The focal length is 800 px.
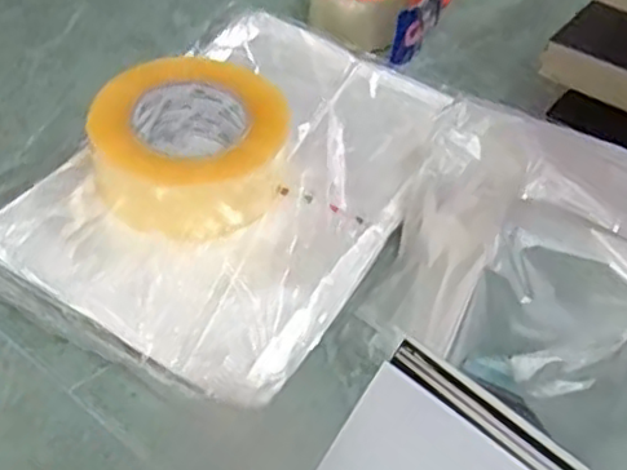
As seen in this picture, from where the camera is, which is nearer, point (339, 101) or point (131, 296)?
point (131, 296)

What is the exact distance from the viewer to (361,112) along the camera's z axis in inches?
24.88

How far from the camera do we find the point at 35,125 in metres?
0.609

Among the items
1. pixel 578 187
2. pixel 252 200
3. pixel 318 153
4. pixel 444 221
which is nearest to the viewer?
pixel 578 187

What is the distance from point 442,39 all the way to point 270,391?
412 millimetres

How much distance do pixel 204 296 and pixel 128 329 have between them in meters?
0.051

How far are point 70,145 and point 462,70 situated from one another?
348 mm

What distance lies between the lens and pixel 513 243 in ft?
1.373

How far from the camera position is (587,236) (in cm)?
41.7

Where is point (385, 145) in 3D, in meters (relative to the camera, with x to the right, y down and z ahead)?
(0.055, -0.068, 0.609)

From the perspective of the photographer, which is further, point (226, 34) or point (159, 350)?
point (226, 34)

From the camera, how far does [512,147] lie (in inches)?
19.27

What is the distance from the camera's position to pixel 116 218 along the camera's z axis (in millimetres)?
537

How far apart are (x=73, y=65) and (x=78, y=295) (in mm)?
260

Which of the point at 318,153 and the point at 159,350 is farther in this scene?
the point at 318,153

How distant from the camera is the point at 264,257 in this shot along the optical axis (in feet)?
1.713

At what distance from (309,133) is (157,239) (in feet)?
0.509

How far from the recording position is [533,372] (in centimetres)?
42.7

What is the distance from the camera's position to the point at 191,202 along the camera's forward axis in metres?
0.524

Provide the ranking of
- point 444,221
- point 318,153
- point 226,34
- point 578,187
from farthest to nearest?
point 226,34
point 318,153
point 444,221
point 578,187

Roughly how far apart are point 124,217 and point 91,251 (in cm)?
4.0

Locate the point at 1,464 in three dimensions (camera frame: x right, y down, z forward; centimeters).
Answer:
(-17.0, 12.5, 43.1)

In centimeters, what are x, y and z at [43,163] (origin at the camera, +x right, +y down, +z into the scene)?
(-19.4, -5.2, 56.6)
